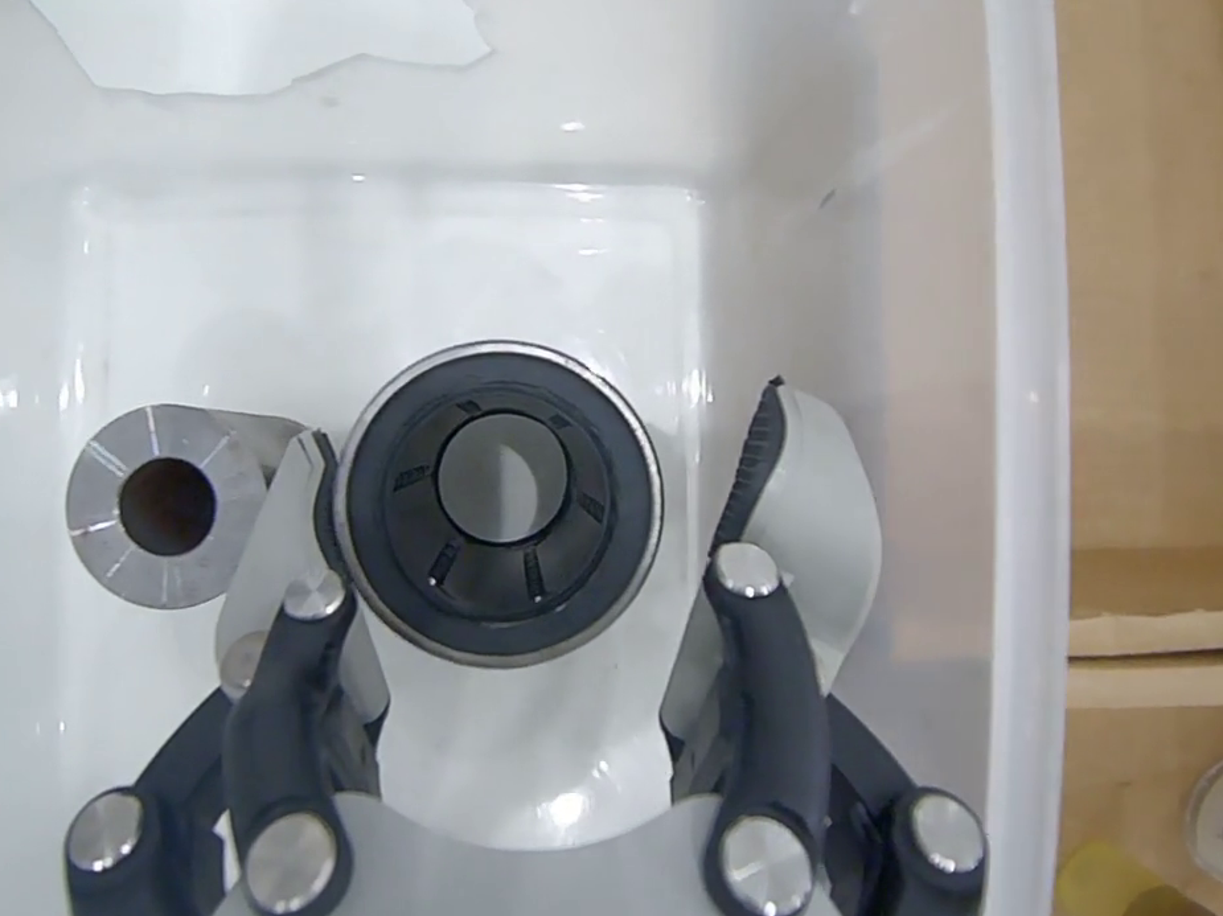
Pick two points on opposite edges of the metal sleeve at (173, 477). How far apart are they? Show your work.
True size ≈ 3.8 cm
Edge pixels: (117, 596), (206, 410)
Apparent size = sqrt((206 - 117)^2 + (596 - 410)^2) = 206 px
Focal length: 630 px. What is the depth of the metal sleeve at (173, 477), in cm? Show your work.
Depth = focal length * true size / apparent size = 630 * 3.8 / 206 = 11.6 cm
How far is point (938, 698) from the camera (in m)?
0.085
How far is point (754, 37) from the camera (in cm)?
11.3
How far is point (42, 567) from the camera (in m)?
0.159
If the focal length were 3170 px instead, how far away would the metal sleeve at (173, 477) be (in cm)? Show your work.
Depth = focal length * true size / apparent size = 3170 * 3.8 / 206 = 58.5 cm
